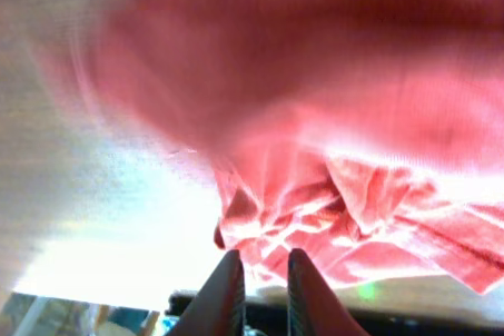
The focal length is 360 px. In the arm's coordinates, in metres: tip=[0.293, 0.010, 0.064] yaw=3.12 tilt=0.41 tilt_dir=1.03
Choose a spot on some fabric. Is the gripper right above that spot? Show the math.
Fabric: at (254, 71)
Spot straight below the gripper: (306, 93)
Gap right in the picture ≈ -0.021 m
Gap up in the picture ≈ 0.009 m
Picture right, in the arm's axes = (cos(yaw), sin(yaw)) = (cos(3.12), sin(3.12)) = (-1.000, 0.022)
Picture up, in the arm's axes = (-sin(yaw), cos(yaw)) = (-0.022, -1.000)
Move = gap right · picture right + gap up · picture up = -0.021 · (-1.000, 0.022) + 0.009 · (-0.022, -1.000) = (0.021, -0.009) m
Goal = tip + move = (0.293, 0.010) + (0.021, -0.009) = (0.314, 0.001) m
Distance to move = √(0.021² + (-0.009)²) = 0.023 m
Lined up (within 0.02 m)? 0.023 ≥ 0.02, so no
